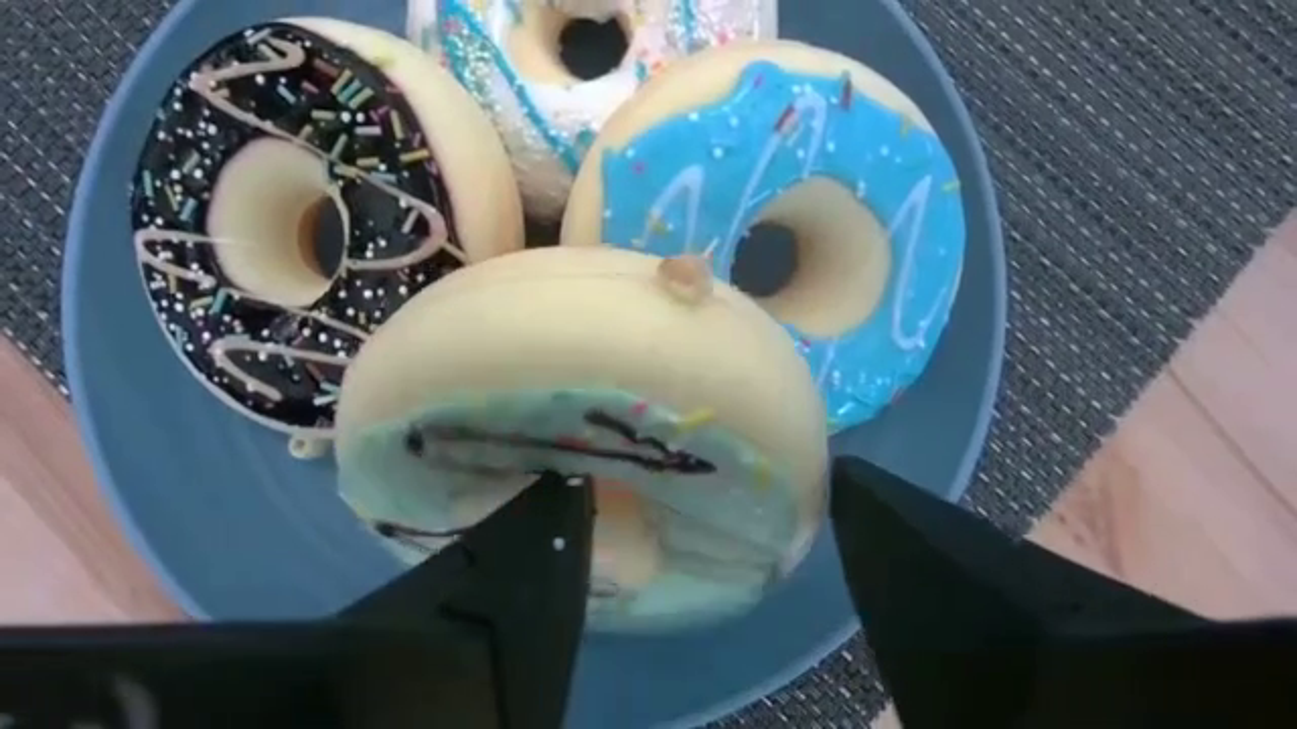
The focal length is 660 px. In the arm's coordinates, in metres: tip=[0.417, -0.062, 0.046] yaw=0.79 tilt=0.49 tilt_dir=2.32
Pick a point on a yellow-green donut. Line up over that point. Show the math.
Yellow-green donut: at (590, 434)
Spot straight below the gripper: (714, 480)
Error right in the image ≈ -0.019 m
Error up in the image ≈ 0.006 m
Image right, in the arm's axes = (cos(yaw), sin(yaw)) = (cos(0.79), sin(0.79)) = (0.704, 0.710)
Image up, in the arm's axes = (-sin(yaw), cos(yaw)) = (-0.710, 0.704)
Move = error right · image right + error up · image up = -0.019 · (0.704, 0.710) + 0.006 · (-0.710, 0.704) = (-0.018, -0.009) m
New position = tip + move = (0.417, -0.062) + (-0.018, -0.009) = (0.399, -0.071) m
Distance to move = √((-0.018)² + (-0.009)²) = 0.02012 m
Lined up to begin with (within 0.02 m)? 0.02012 ≥ 0.02, so no
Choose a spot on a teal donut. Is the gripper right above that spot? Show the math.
Teal donut: at (588, 335)
Spot straight below the gripper: (714, 480)
Error right in the image ≈ -0.019 m
Error up in the image ≈ 0.019 m
Image right, in the arm's axes = (cos(yaw), sin(yaw)) = (cos(0.79), sin(0.79)) = (0.704, 0.710)
Image up, in the arm's axes = (-sin(yaw), cos(yaw)) = (-0.710, 0.704)
Move = error right · image right + error up · image up = -0.019 · (0.704, 0.710) + 0.019 · (-0.710, 0.704) = (-0.027, 0.000) m
New position = tip + move = (0.417, -0.062) + (-0.027, 0.000) = (0.390, -0.062) m
Distance to move = √((-0.027)² + 0.000²) = 0.027 m
Lined up (within 0.02 m)? 0.027 ≥ 0.02, so no
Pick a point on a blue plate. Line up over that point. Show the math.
Blue plate: at (122, 434)
Spot straight below the gripper: (714, 480)
Error right in the image ≈ -0.118 m
Error up in the image ≈ 0.007 m
Image right, in the arm's axes = (cos(yaw), sin(yaw)) = (cos(0.79), sin(0.79)) = (0.704, 0.710)
Image up, in the arm's axes = (-sin(yaw), cos(yaw)) = (-0.710, 0.704)
Move = error right · image right + error up · image up = -0.118 · (0.704, 0.710) + 0.007 · (-0.710, 0.704) = (-0.088, -0.079) m
New position = tip + move = (0.417, -0.062) + (-0.088, -0.079) = (0.329, -0.141) m
Distance to move = √((-0.088)² + (-0.079)²) = 0.118 m
Lined up to begin with (within 0.02 m)? 0.118 ≥ 0.02, so no
